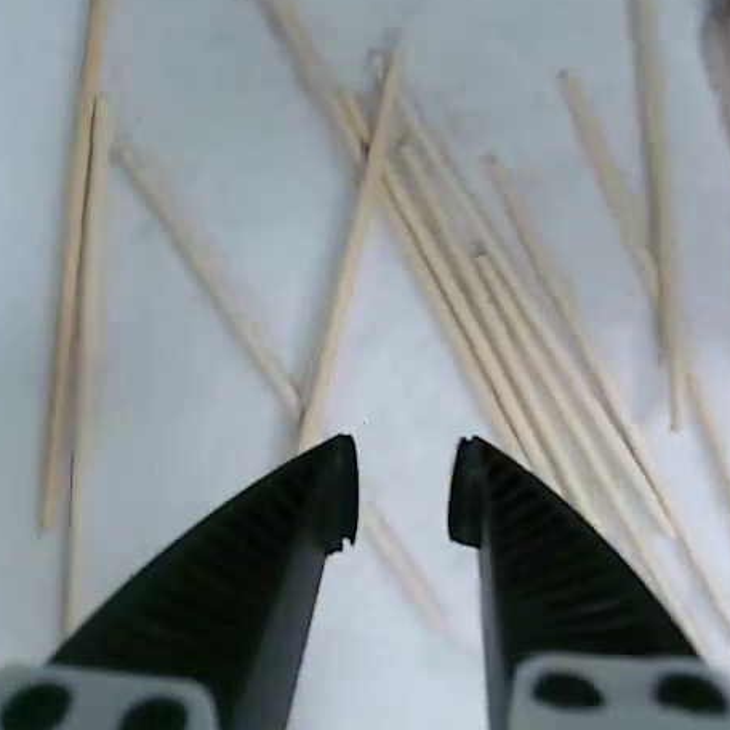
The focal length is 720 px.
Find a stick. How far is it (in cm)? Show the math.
Pixel: (159, 204)
Opposite edges: (117, 141), (300, 415)
Size in the image = sqrt((300 - 117)**2 + (415 - 141)**2) = 329 px
True size ~ 11.0 cm
Depth = focal length * true size / size in the image = 720 * 11.0 / 329 = 24.1 cm
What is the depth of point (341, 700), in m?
0.251
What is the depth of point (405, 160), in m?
0.252
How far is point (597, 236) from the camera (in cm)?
25.9
